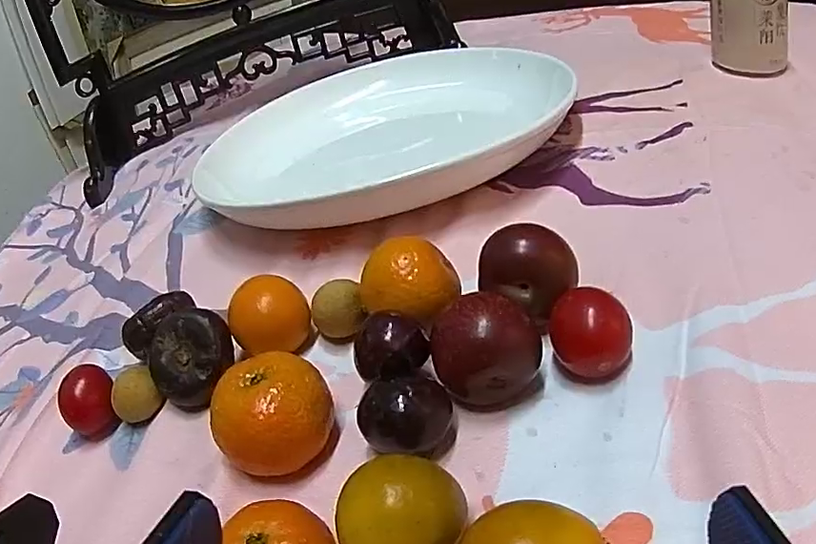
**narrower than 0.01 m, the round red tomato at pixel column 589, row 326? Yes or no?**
no

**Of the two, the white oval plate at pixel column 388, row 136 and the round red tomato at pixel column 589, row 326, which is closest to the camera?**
the round red tomato

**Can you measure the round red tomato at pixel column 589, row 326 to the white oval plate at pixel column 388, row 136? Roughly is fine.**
~26 cm

